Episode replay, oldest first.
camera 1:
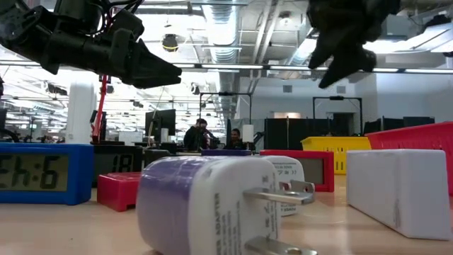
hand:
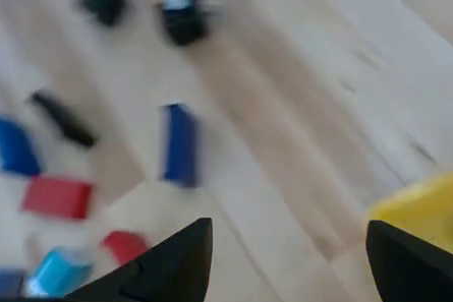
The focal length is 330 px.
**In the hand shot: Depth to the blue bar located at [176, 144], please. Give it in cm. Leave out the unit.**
25.4

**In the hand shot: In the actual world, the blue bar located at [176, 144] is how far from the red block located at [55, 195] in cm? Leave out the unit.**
13.0

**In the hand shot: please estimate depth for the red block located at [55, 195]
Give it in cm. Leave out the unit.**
29.2

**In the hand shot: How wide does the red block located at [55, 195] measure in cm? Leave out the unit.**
3.5

